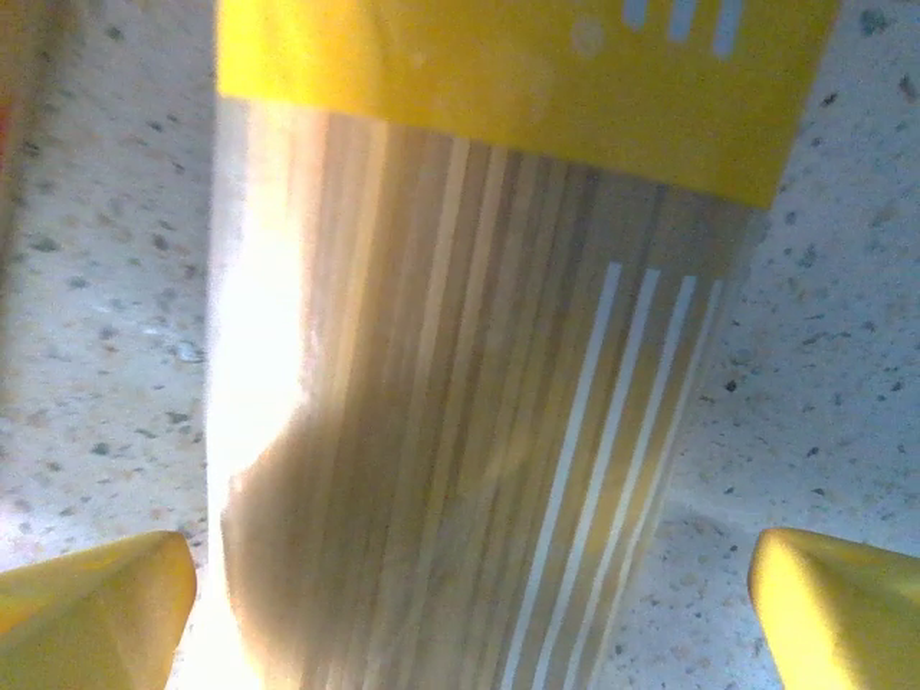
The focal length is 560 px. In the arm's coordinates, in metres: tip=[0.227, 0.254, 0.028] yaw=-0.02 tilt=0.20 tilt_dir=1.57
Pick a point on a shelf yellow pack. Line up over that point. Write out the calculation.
Shelf yellow pack: pixel (486, 207)
Going straight down, the gripper lands at: (470, 559)
Offset right in the image ≈ 0.002 m
Offset up in the image ≈ 0.056 m
Image right, in the arm's axes = (cos(yaw), sin(yaw)) = (cos(-0.02), sin(-0.02)) = (1.000, -0.020)
Image up, in the arm's axes = (-sin(yaw), cos(yaw)) = (0.020, 1.000)
Move = offset right × image right + offset up × image up = 0.002 × (1.000, -0.020) + 0.056 × (0.020, 1.000) = (0.003, 0.056) m
New position = tip + move = (0.227, 0.254) + (0.003, 0.056) = (0.230, 0.310) m
Distance to move = √(0.003² + 0.056²) = 0.056 m
Already lined up (within 0.02 m)? 0.056 ≥ 0.02, so no
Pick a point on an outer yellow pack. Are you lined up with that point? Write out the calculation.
Outer yellow pack: pixel (676, 92)
Going straight down, the gripper lands at: (470, 559)
Offset right in the image ≈ 0.025 m
Offset up in the image ≈ 0.070 m
Image right, in the arm's axes = (cos(yaw), sin(yaw)) = (cos(-0.02), sin(-0.02)) = (1.000, -0.020)
Image up, in the arm's axes = (-sin(yaw), cos(yaw)) = (0.020, 1.000)
Move = offset right × image right + offset up × image up = 0.025 × (1.000, -0.020) + 0.070 × (0.020, 1.000) = (0.026, 0.070) m
New position = tip + move = (0.227, 0.254) + (0.026, 0.070) = (0.253, 0.324) m
Distance to move = √(0.026² + 0.070²) = 0.075 m
Lined up (within 0.02 m)? 0.075 ≥ 0.02, so no
